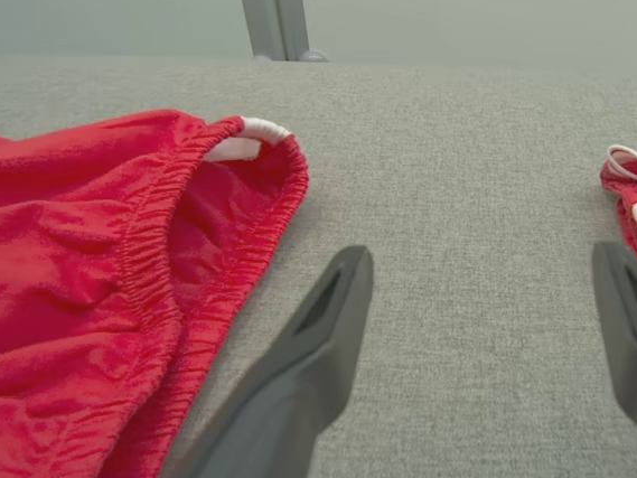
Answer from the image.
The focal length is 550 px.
Q: Straight-line distance, the point at column 288, row 96 to the point at column 481, row 81 (m)?
A: Approx. 0.131 m
Q: How far is the point at column 288, row 96 from me, looking through this camera (m)?
A: Approx. 0.351 m
Q: Tell me: the point at column 481, row 81 or the point at column 543, row 264, which is nearer the camera?
A: The point at column 543, row 264
Q: What's the camera depth reading for the point at column 171, row 5 (m)?
A: Approx. 0.719 m
Q: Checking: how far is the point at column 543, row 264 from the point at column 55, row 141 (m)?
A: Approx. 0.193 m
